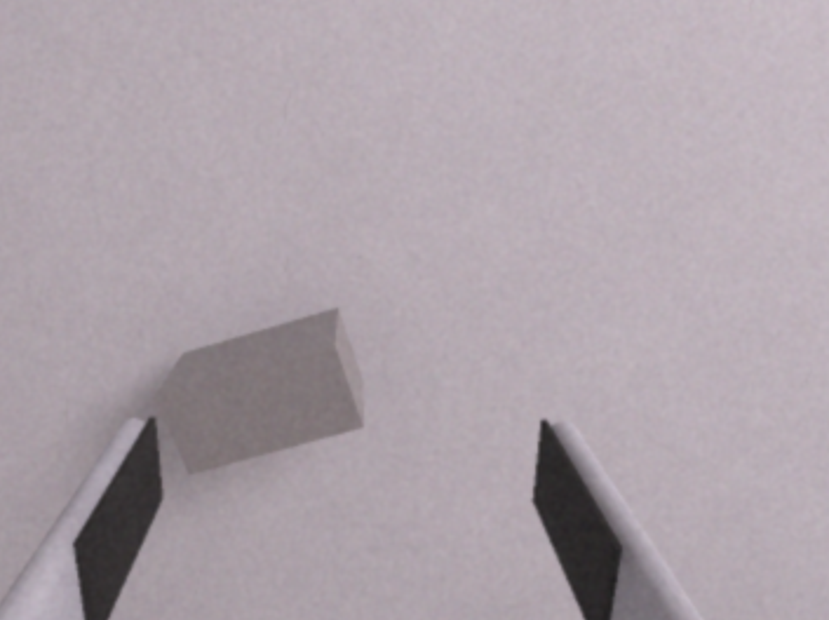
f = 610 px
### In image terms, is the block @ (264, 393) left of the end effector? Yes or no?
Yes

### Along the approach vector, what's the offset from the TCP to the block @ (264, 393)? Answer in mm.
Approximately 47 millimeters

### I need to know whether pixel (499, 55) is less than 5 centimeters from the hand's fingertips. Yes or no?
No

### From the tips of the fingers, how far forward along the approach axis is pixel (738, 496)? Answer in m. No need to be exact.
Approximately 0.07 meters

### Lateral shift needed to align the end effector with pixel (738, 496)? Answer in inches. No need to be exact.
5 inches to the right

